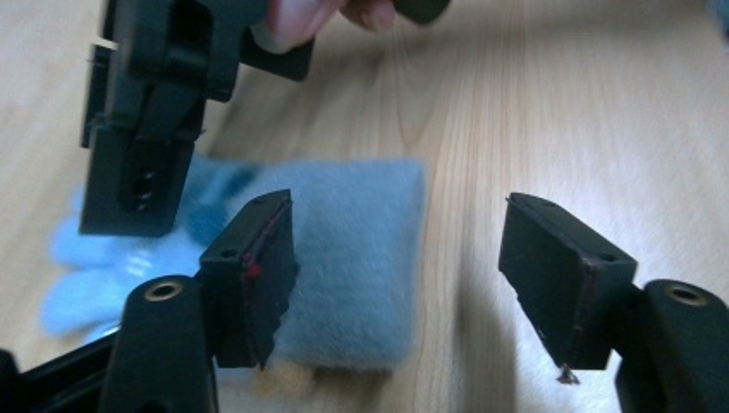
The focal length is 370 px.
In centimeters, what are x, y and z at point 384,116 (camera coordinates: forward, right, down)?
(16.1, 0.8, -3.9)

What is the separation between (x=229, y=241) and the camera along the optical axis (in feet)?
0.234

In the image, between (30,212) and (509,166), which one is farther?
(30,212)

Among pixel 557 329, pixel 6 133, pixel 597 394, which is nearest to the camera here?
pixel 557 329

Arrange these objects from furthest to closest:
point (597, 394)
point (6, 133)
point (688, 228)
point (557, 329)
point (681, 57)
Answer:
point (6, 133) → point (681, 57) → point (688, 228) → point (597, 394) → point (557, 329)

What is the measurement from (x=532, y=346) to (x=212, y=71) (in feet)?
0.362

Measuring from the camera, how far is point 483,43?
6.93 inches

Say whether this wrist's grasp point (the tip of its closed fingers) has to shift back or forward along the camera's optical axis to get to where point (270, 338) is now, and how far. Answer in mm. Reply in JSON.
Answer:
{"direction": "back", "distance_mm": 36}

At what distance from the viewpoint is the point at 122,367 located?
5.0 centimetres

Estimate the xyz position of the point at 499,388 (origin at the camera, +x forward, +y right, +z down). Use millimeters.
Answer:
(103, 37, 50)

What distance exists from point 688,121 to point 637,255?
6.3 cm

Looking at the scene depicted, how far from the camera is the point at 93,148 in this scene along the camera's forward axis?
0.302 feet

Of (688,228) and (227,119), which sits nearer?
(688,228)

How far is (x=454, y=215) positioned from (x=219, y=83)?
87 mm

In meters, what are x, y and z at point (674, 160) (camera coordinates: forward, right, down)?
(0.130, 0.109, -0.016)

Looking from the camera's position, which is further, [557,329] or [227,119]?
[227,119]

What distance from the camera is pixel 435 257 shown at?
0.125 m

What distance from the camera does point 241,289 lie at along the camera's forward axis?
67mm

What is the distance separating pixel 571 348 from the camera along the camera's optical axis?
0.071 m

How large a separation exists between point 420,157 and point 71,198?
0.154 metres

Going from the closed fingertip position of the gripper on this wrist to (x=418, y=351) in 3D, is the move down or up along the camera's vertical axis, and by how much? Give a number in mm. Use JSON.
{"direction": "down", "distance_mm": 36}

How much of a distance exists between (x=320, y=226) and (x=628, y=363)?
81 millimetres

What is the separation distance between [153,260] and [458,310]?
0.095 meters

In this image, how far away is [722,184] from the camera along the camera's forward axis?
12.3cm

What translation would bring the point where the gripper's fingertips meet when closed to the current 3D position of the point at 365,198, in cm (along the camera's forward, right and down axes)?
(0.6, -0.9, -1.0)

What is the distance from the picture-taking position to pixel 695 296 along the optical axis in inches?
2.48

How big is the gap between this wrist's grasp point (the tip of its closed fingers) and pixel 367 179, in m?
0.021
